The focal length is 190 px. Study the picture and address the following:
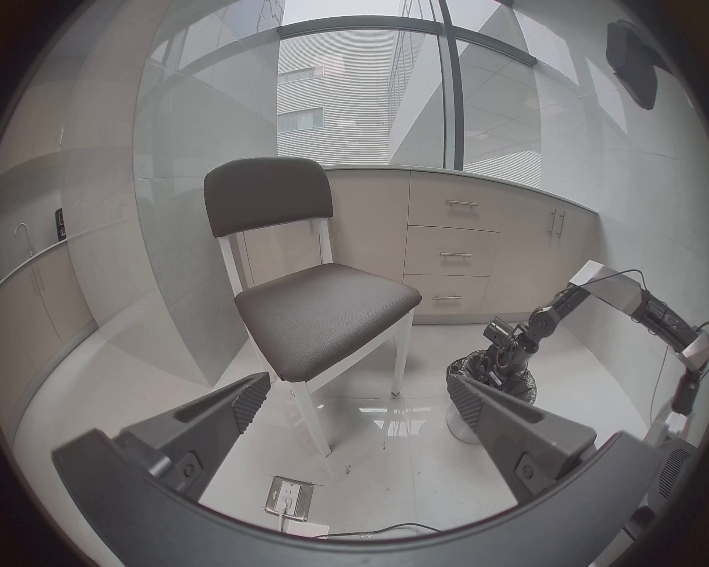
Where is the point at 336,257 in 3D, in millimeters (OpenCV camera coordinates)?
(-82, -114, 853)

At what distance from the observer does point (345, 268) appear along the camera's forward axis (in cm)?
61.5

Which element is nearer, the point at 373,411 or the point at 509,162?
the point at 373,411

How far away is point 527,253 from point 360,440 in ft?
3.643

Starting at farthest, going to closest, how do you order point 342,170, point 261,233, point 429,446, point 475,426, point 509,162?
point 509,162
point 261,233
point 342,170
point 429,446
point 475,426

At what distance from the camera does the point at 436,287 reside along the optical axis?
0.883 metres

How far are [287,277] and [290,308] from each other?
0.195m

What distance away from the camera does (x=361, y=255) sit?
840mm

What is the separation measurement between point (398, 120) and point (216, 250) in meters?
1.279

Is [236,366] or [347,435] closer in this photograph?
[347,435]

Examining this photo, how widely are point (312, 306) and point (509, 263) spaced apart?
0.960 meters

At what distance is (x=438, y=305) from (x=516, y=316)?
61.5 centimetres

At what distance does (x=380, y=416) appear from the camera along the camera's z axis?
0.580 meters

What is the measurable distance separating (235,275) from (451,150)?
1338 millimetres

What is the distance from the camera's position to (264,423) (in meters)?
0.531

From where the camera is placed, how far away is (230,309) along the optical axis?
0.796 metres

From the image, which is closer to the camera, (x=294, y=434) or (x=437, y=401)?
(x=294, y=434)

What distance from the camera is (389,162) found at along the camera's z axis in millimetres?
1112

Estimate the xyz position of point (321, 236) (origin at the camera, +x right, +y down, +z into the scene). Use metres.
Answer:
(-0.119, -0.169, 0.681)

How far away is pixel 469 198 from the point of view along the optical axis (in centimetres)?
69.3

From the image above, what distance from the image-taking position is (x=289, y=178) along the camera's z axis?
19.92 inches

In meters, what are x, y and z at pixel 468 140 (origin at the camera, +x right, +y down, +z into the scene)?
(0.738, -0.925, 0.941)

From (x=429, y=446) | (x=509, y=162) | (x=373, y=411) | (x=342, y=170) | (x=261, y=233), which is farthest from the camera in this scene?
(x=509, y=162)
